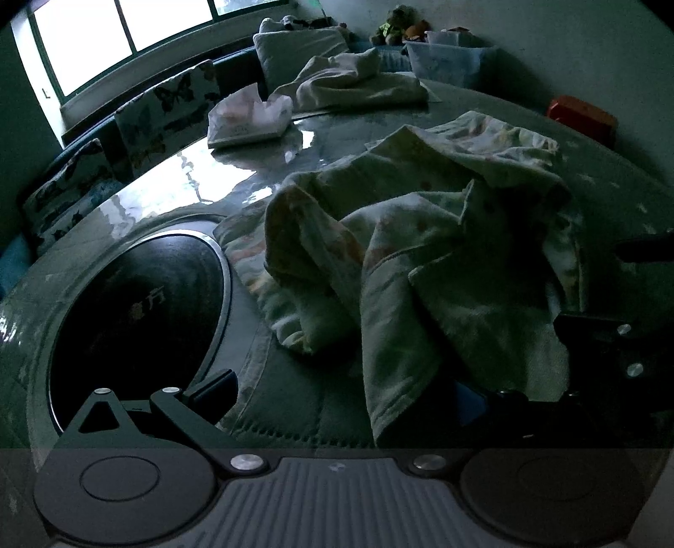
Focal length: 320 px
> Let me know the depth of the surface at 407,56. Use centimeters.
131 cm
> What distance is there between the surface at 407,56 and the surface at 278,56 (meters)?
0.74 m
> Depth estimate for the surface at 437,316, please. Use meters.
0.14 m
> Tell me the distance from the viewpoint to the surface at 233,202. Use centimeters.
30 cm
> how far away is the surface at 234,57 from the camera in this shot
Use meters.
1.37 m
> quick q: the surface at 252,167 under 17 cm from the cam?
No
